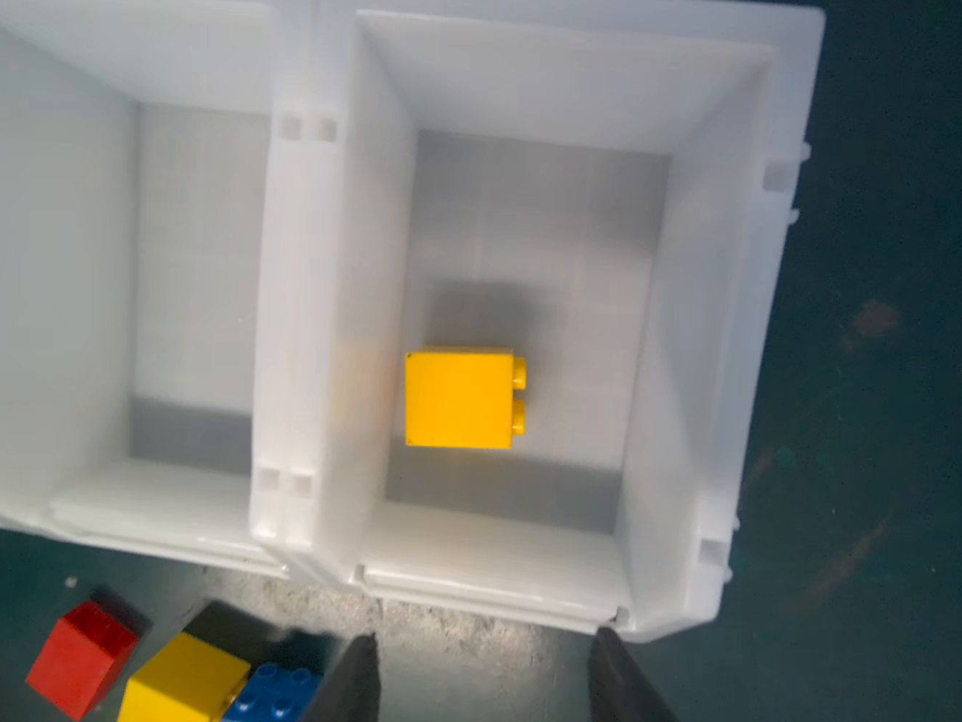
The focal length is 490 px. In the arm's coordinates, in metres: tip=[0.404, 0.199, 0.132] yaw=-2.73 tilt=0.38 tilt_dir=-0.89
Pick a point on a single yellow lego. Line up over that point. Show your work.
Single yellow lego: pixel (460, 397)
Spot straight below the gripper: (495, 484)
Error right in the image ≈ -0.011 m
Error up in the image ≈ 0.040 m
Image right, in the arm's axes = (cos(yaw), sin(yaw)) = (cos(-2.73), sin(-2.73)) = (-0.916, -0.400)
Image up, in the arm's axes = (-sin(yaw), cos(yaw)) = (0.400, -0.916)
Move = error right × image right + error up × image up = -0.011 × (-0.916, -0.400) + 0.040 × (0.400, -0.916) = (0.026, -0.032) m
Target = tip + move = (0.404, 0.199) + (0.026, -0.032) = (0.430, 0.167) m
Length of the move = √(0.026² + (-0.032)²) = 0.041 m
Lined up before moving (within 0.02 m)? 0.041 ≥ 0.02, so no
